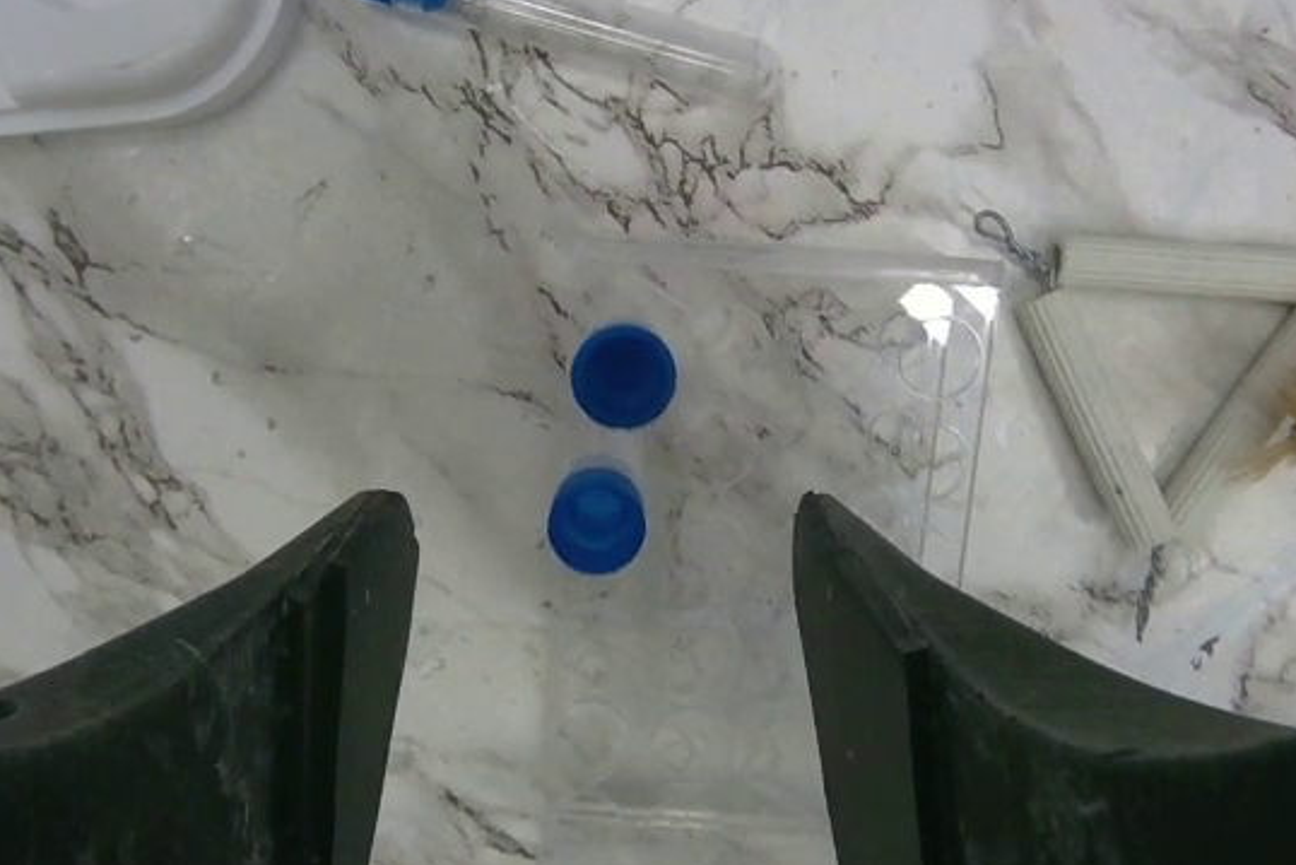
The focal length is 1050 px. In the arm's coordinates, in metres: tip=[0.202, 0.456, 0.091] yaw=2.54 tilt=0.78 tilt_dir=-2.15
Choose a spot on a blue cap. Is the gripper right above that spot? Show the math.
Blue cap: pixel (598, 509)
Going straight down, the gripper lands at: (600, 517)
Offset right in the picture ≈ 0.001 m
Offset up in the picture ≈ 0.004 m
Picture right, in the arm's axes = (cos(yaw), sin(yaw)) = (cos(2.54), sin(2.54)) = (-0.824, 0.566)
Picture up, in the arm's axes = (-sin(yaw), cos(yaw)) = (-0.566, -0.824)
Move = offset right × picture right + offset up × picture up = 0.001 × (-0.824, 0.566) + 0.004 × (-0.566, -0.824) = (-0.003, -0.003) m
Goal = tip + move = (0.202, 0.456) + (-0.003, -0.003) = (0.199, 0.453) m
Length of the move = √((-0.003)² + (-0.003)²) = 0.004 m
Lined up (within 0.02 m)? 0.004 < 0.02, so yes
